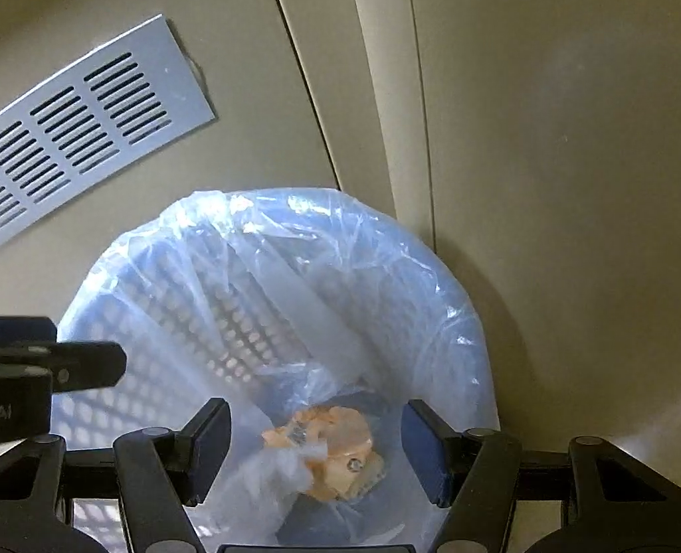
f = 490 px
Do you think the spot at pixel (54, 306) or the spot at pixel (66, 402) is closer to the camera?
the spot at pixel (66, 402)
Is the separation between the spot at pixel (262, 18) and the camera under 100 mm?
no
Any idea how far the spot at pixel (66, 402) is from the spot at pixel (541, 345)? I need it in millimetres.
261 mm
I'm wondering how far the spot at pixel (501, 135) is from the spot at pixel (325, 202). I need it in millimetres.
104 mm
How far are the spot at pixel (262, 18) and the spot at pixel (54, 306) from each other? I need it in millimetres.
266 mm
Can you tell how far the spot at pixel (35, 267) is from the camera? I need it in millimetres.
311 mm
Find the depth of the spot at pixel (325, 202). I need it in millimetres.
262 mm
